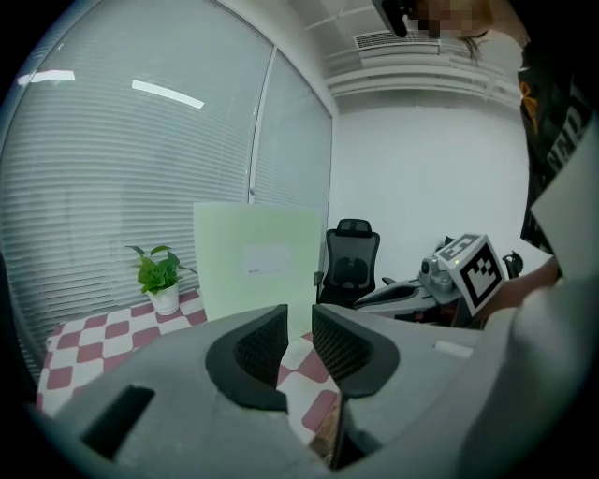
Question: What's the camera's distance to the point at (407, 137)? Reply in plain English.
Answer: The estimated depth of the point at (407, 137) from the camera is 129.1 cm.

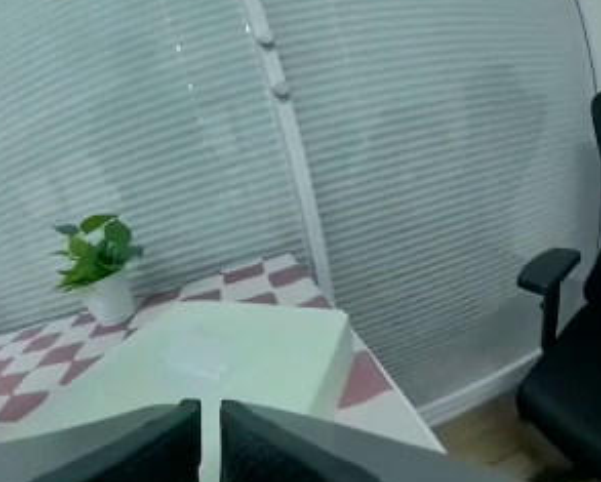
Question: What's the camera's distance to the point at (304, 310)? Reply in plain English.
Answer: The estimated depth of the point at (304, 310) from the camera is 33.1 cm.

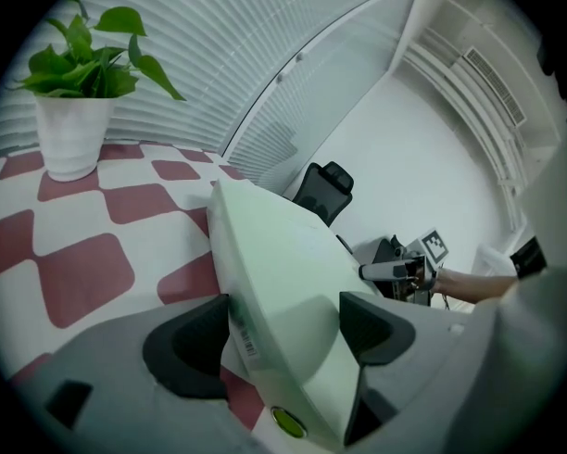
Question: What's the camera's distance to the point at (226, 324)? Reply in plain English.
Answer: The estimated depth of the point at (226, 324) from the camera is 9.7 cm.

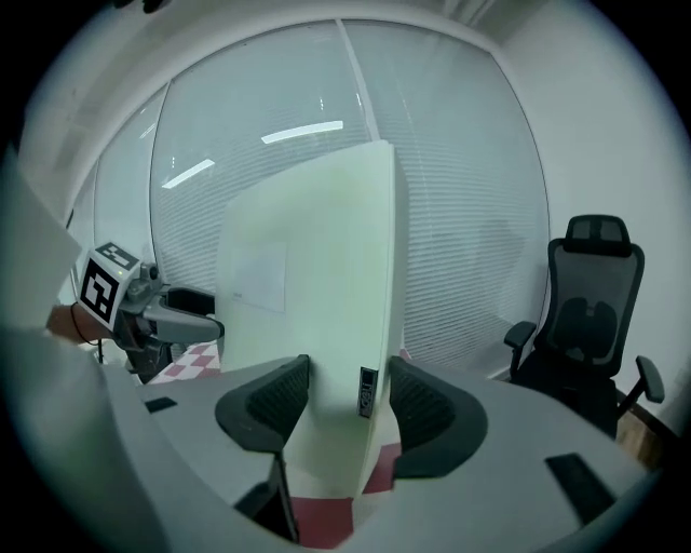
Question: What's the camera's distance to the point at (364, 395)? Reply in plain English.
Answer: The estimated depth of the point at (364, 395) from the camera is 9.1 cm.

